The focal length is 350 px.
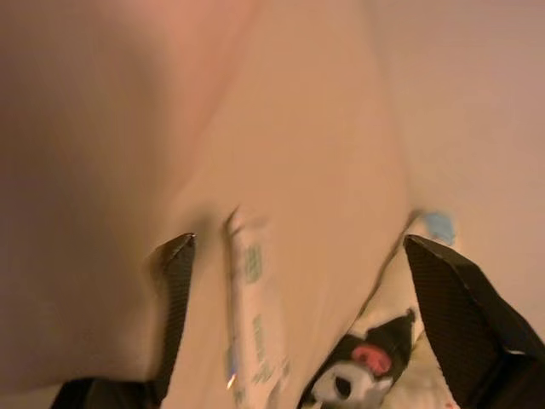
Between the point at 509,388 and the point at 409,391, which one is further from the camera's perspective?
the point at 409,391

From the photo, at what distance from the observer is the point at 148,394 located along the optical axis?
0.238 ft

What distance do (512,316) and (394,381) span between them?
388mm

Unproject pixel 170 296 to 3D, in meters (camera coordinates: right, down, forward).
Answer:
(-0.026, 0.023, 0.087)

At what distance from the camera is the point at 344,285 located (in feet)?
1.383

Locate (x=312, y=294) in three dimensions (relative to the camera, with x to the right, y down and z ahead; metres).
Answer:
(0.039, 0.092, 0.353)

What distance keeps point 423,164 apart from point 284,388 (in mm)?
657

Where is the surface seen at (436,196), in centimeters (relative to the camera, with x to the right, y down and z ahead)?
(37.8, -1.7, 80.6)

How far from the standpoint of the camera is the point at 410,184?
0.796m

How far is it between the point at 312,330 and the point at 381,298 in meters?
0.193

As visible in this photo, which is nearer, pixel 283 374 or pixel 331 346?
pixel 283 374

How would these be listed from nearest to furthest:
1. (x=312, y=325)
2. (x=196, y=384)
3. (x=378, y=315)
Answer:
1. (x=196, y=384)
2. (x=312, y=325)
3. (x=378, y=315)

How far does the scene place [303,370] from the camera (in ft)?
1.085

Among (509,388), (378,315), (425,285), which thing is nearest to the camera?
(509,388)

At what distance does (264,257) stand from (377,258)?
322 mm

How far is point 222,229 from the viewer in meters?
0.242

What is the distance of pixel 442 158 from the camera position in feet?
2.561

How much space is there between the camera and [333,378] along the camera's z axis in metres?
0.361

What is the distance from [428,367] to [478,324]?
18.13 inches

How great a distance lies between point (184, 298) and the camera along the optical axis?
99mm

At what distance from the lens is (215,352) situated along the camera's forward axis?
0.767ft

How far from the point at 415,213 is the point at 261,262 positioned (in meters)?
0.649

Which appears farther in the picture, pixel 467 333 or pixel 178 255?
pixel 178 255
